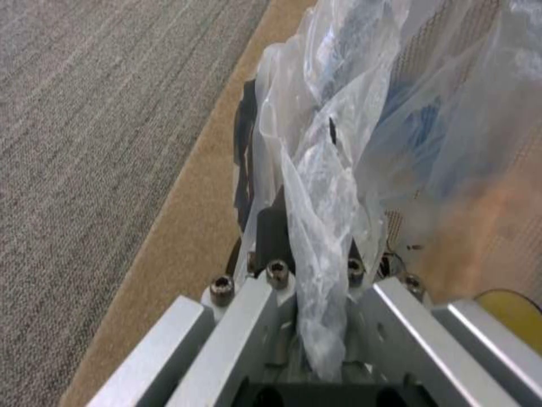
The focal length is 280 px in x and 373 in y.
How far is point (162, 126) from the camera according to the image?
49.5 cm

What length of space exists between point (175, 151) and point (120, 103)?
5.10 inches

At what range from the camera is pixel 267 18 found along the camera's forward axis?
70.6 cm

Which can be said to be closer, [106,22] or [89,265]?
[89,265]

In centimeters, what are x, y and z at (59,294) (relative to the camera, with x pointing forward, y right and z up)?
(34.9, -27.2, -8.5)

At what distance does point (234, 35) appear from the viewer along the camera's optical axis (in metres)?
0.65

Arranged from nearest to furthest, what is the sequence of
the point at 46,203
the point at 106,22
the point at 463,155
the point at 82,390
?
the point at 463,155 → the point at 82,390 → the point at 46,203 → the point at 106,22

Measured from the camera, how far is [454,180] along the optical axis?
0.19 meters

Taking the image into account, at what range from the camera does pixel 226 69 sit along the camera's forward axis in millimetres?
589

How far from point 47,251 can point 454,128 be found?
0.47 meters

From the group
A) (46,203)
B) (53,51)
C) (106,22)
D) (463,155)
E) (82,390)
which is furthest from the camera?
(106,22)

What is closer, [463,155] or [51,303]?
[463,155]

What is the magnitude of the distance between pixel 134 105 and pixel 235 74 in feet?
0.68

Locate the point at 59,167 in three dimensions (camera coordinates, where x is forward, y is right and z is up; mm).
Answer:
(423, -328, 46)

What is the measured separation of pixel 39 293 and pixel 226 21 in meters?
0.56

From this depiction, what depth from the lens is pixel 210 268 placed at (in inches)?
15.68

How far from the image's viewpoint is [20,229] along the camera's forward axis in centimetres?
37.2

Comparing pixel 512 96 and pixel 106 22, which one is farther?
pixel 106 22

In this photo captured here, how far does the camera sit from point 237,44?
0.63m

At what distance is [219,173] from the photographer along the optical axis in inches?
18.57

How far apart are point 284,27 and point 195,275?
21.36 inches

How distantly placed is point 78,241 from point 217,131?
25.4 cm

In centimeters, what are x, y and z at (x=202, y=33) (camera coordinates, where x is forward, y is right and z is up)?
(62.5, -15.5, 29.6)
